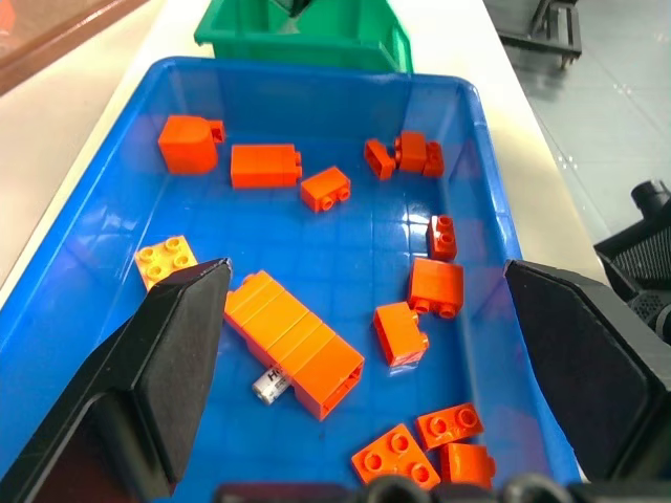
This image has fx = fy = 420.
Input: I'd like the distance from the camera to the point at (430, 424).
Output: 0.189 m
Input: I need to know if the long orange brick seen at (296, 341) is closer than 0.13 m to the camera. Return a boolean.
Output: false
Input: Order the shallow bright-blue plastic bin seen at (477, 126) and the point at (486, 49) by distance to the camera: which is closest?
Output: the shallow bright-blue plastic bin seen at (477, 126)
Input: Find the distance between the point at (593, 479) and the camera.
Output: 0.069 m
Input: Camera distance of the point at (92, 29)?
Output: 0.412 m
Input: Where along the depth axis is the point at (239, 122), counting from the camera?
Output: 0.316 m
